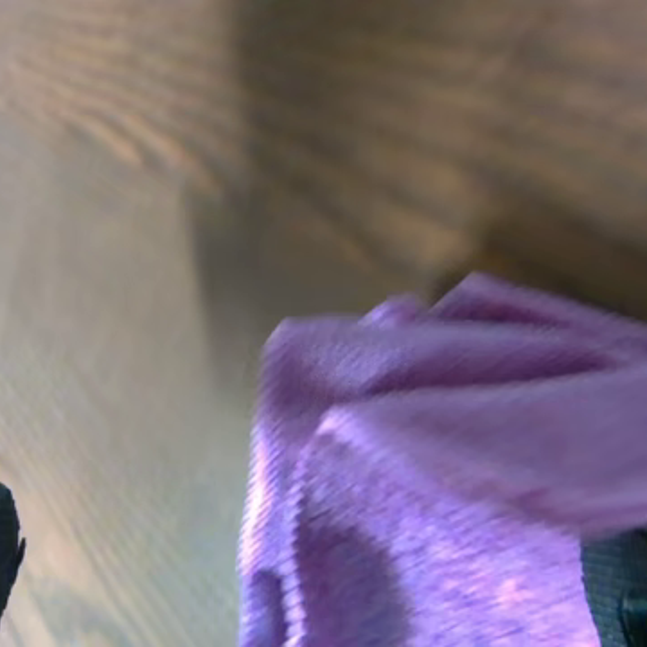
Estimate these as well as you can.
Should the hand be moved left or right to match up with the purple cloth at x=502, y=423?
Confirmed: right.
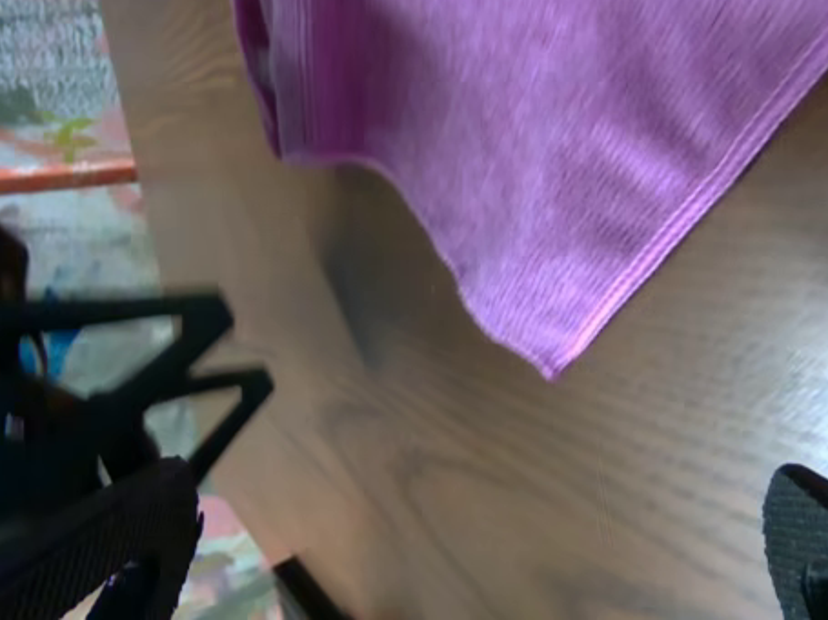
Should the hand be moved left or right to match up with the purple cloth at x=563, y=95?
Confirmed: right.
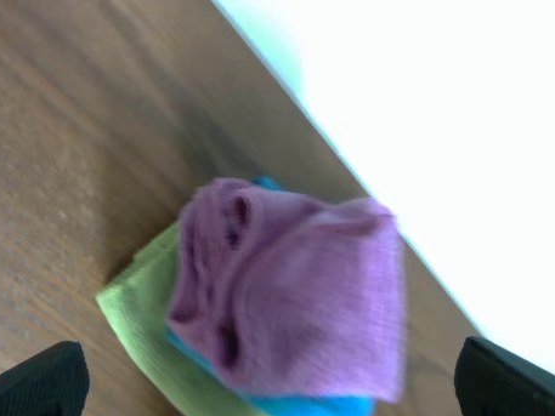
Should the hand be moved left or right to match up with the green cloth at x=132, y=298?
Confirmed: left.
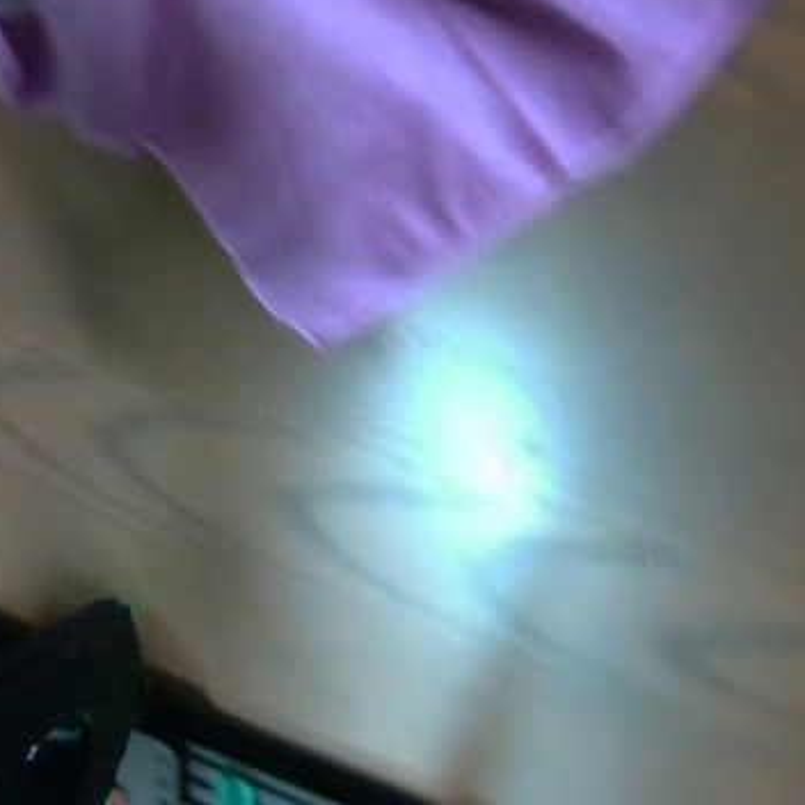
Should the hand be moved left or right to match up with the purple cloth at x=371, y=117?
Confirmed: left.
